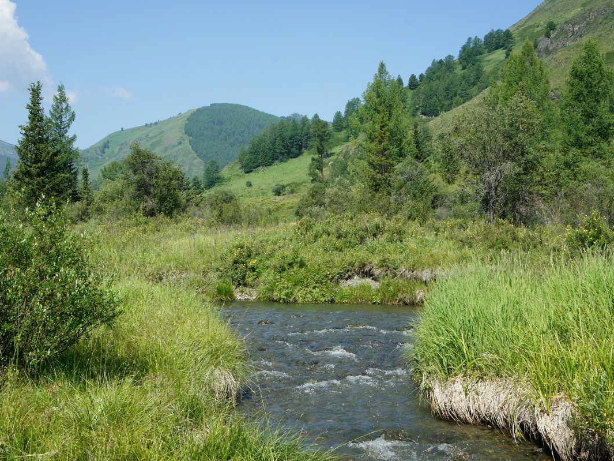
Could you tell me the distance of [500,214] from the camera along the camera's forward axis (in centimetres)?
2617

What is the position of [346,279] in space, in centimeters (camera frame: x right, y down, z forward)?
(153, 192, 1867)

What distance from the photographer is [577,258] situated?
26.1ft

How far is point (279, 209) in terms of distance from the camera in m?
67.7

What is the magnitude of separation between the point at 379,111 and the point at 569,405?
4783 cm

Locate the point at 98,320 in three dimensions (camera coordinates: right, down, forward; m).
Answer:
(-2.44, 1.05, 5.47)

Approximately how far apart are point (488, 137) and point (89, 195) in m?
45.3

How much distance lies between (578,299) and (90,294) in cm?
588

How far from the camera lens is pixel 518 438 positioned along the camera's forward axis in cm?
569

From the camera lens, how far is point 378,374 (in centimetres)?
837

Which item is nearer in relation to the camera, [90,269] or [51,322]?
[51,322]

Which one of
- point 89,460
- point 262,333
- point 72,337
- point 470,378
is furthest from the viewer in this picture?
point 262,333

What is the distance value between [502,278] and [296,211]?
164 feet

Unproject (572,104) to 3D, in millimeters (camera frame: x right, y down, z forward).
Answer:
(25708, -12226, 46768)

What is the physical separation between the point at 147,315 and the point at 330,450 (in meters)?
4.27

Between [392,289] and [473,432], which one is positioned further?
[392,289]

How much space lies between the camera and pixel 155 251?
64.5ft

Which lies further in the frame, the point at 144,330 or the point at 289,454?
the point at 144,330

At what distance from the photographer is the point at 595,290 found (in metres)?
6.07

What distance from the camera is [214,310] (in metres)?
9.55

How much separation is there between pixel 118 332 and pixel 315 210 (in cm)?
3367

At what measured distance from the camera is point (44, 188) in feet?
133

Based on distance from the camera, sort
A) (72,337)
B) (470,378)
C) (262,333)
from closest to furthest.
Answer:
(72,337), (470,378), (262,333)
